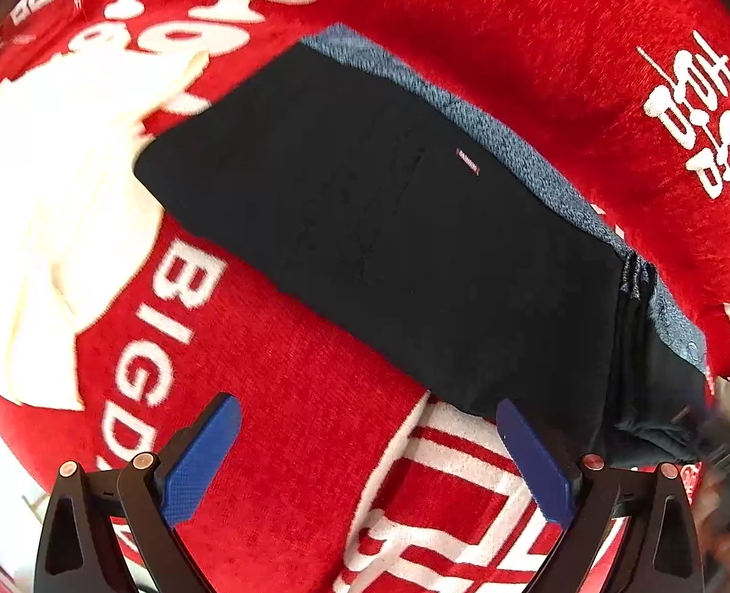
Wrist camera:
- distance from the red blanket seen at (313, 395) to the black pants seen at (389, 244) (cm): 8.5
- far object the grey patterned lining strip seen at (514, 150) vs the black pants seen at (389, 244): grey patterned lining strip
- the red blanket seen at (313, 395) z distance from camera (cm): 15.1
- the spot at pixel (410, 468) distance from lens (cm): 15.8
- the spot at pixel (398, 72) depth value (cm): 17.0
- distant one of the spot at pixel (263, 294), the spot at pixel (597, 336): spot at pixel (597, 336)
- the spot at pixel (227, 169) depth (from camera) (cm): 13.4
- viewer distance to the spot at pixel (559, 398) (cm): 16.3
